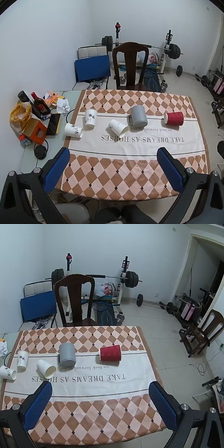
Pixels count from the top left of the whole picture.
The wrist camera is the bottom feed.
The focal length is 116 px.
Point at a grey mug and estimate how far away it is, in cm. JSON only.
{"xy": [67, 354], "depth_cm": 52.1}
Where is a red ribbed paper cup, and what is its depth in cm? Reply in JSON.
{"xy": [110, 353], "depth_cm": 55.6}
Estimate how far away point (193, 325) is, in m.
1.56
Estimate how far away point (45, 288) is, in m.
1.13
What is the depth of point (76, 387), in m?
0.50
